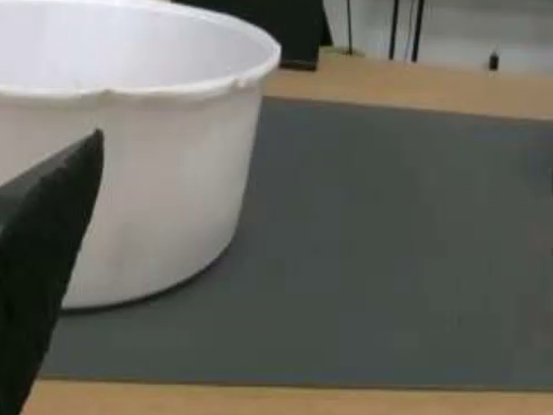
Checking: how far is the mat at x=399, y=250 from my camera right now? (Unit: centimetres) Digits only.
37.0
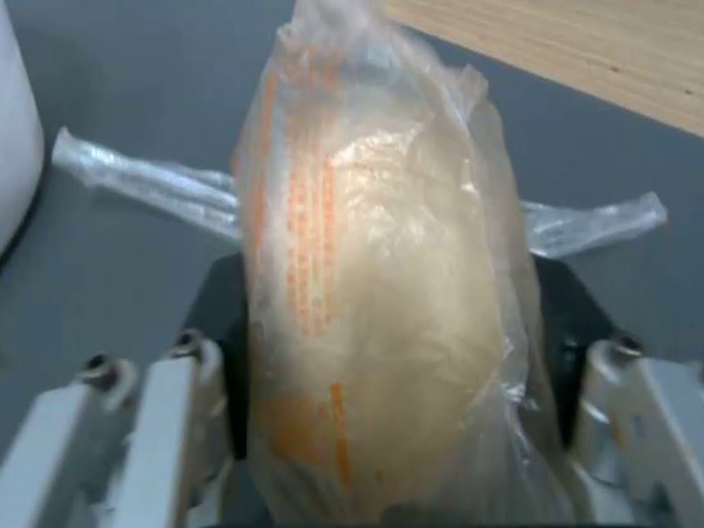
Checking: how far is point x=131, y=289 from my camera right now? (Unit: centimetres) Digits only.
13.3
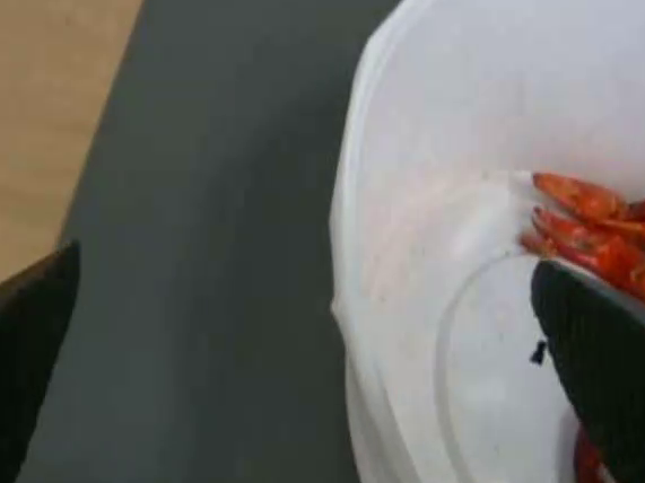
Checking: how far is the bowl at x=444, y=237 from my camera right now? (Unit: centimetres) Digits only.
25.7
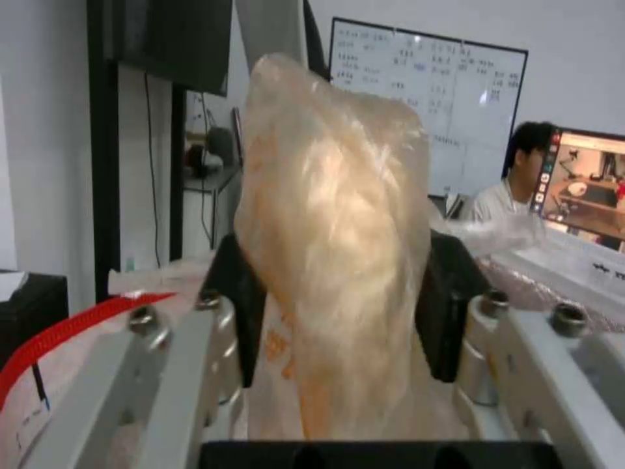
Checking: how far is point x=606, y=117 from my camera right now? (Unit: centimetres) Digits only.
267.8
